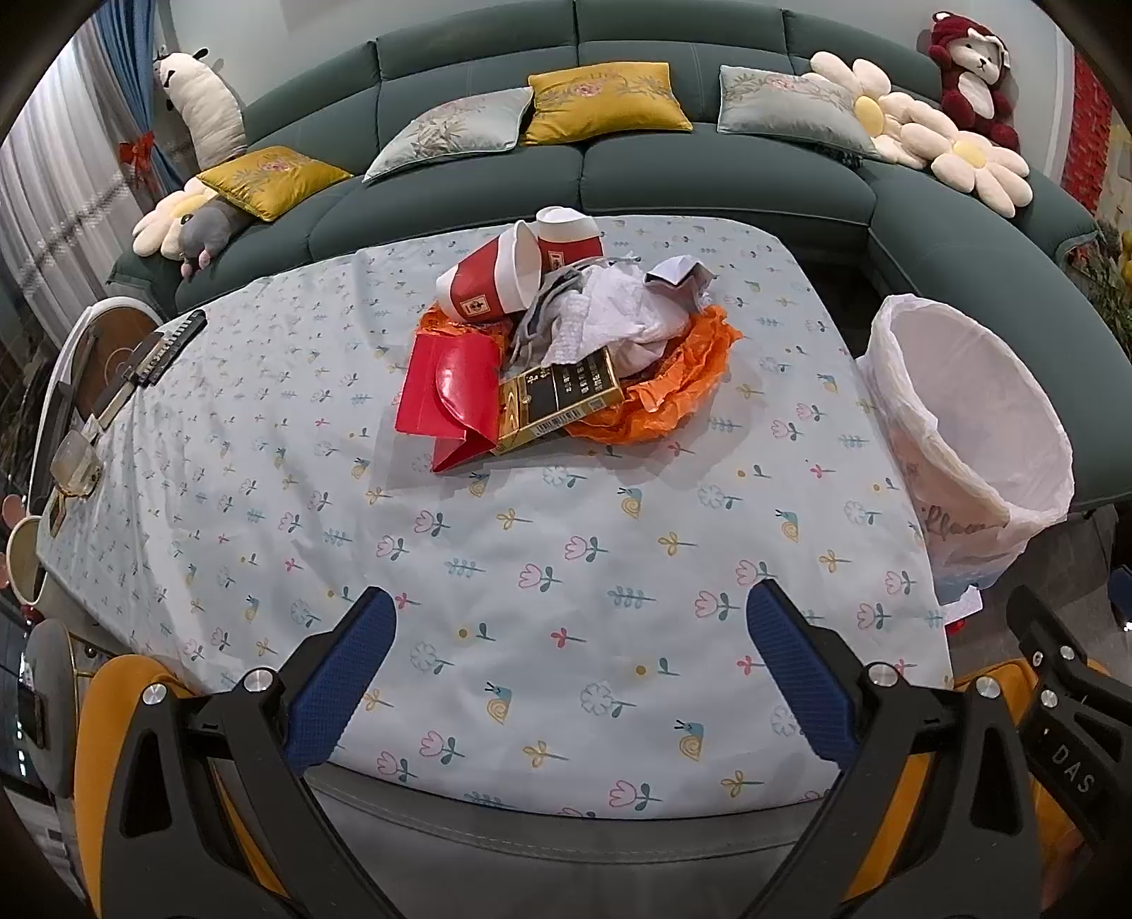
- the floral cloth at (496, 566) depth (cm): 24.2
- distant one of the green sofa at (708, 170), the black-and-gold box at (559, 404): green sofa
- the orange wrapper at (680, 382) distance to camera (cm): 27.7
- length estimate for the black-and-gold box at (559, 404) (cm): 8.3
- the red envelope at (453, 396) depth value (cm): 26.6
